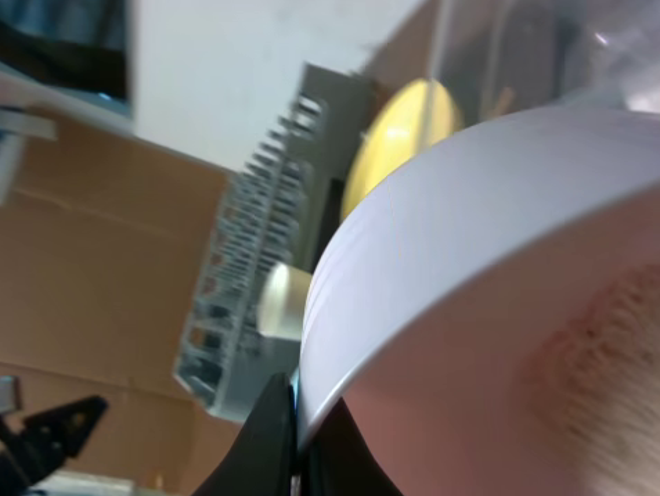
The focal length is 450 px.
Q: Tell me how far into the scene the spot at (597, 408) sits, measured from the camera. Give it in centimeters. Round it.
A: 14cm or so.
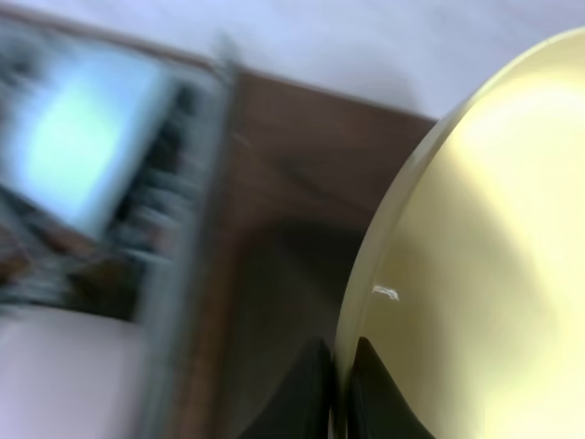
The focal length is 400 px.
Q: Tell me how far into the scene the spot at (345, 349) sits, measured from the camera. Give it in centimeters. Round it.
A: 8cm or so.
